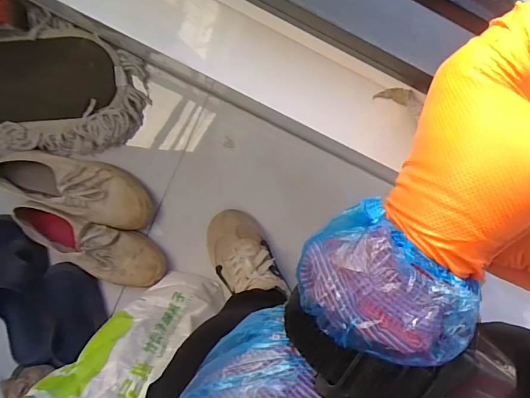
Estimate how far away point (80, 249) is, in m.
0.606
